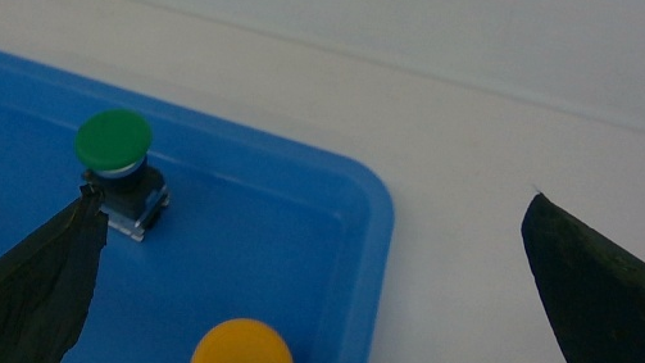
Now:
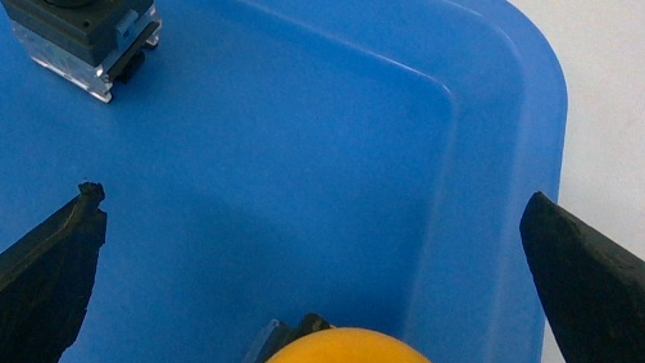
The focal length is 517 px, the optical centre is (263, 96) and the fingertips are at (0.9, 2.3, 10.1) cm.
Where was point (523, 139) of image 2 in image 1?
[368, 241]
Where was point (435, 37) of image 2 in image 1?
[325, 188]
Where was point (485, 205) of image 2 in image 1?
[350, 280]
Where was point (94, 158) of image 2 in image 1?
[133, 273]
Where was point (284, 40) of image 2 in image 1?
[242, 195]
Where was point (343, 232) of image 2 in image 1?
[276, 305]
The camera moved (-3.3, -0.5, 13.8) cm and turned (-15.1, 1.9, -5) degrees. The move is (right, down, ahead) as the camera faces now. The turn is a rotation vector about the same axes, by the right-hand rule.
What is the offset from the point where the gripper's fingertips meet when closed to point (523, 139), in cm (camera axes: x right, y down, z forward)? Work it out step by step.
Match in image 1: (368, 241)
Lens distortion: small
Without the rotation = (368, 241) rotated by (15.1, -1.9, 5) degrees = (340, 108)
Disparity in x = 340 − 523 = -183 px
Pixels from centre = 340 − 263 = 77 px
Depth = (focal length × move right − pixels from centre × move ahead) / disparity = (517 × (-3.3) − 77 × 13.8) / (-183) = (-1706.1 − 1062.6) / (-183) = -2768.7 / (-183) = 15.1 cm
Right of the camera = (x − centre x) × depth / focal length = (523 − 263) × 15.1 / 517 = 7.6 cm
Down from the camera = (y − centre y) × depth / focal length = (139 − 96) × 15.1 / 517 = 1.3 cm
Offset = (right, down, depth) − fingertips = (7.6, 1.3, 15.1) − (0.9, 2.3, 10.1) = (6.7, -1.0, 5.0) cm
Between the fingers? no
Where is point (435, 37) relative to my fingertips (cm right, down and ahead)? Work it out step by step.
Match in image 1: (325, 188)
Lens distortion: small
Without the rotation = (325, 188) rotated by (15.1, -1.9, 5) degrees = (305, 55)
Disparity in x = 305 − 435 = -130 px
Pixels from centre = 305 − 263 = 42 px
Depth = (focal length × move right − pixels from centre × move ahead) / disparity = (517 × (-3.3) − 42 × 13.8) / (-130) = (-1706.1 − 579.6) / (-130) = -2285.7 / (-130) = 17.6 cm
Right of the camera = (x − centre x) × depth / focal length = (435 − 263) × 17.6 / 517 = 5.9 cm
Down from the camera = (y − centre y) × depth / focal length = (37 − 96) × 17.6 / 517 = -2.0 cm
Offset = (right, down, depth) − fingertips = (5.9, -2.0, 17.6) − (0.9, 2.3, 10.1) = (5.0, -4.3, 7.5) cm
Between the fingers? no
